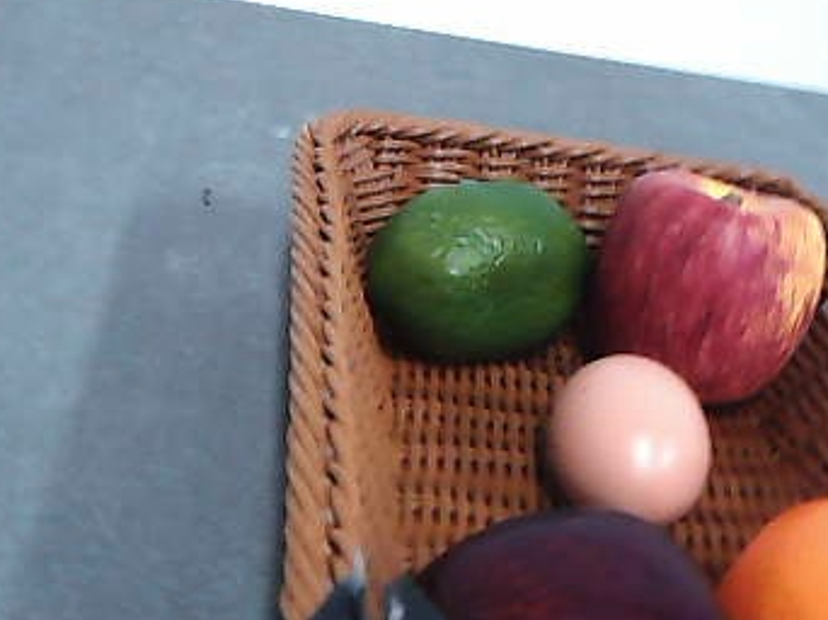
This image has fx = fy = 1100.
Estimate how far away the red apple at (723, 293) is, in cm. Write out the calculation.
Actual size ≈ 6.8 cm
Edges: (600, 261), (813, 317)
Size in pixels = √((813 - 600)² + (317 - 261)²) = 220 px
Depth = focal length × actual size / size in pixels = 1100 × 6.8 / 220 = 34.0 cm
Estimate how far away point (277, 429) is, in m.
0.339
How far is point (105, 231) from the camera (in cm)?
42.6
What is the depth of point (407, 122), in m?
0.403
